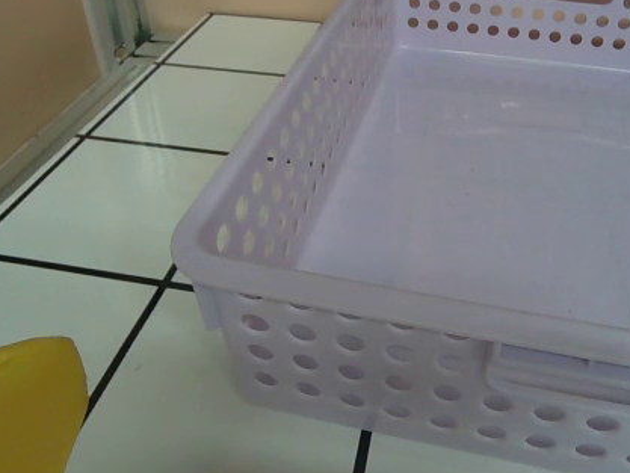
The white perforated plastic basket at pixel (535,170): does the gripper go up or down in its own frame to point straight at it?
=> down
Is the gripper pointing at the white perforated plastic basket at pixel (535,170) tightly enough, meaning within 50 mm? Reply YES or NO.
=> NO
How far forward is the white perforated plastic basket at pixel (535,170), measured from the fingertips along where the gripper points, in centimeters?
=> 22.3 cm
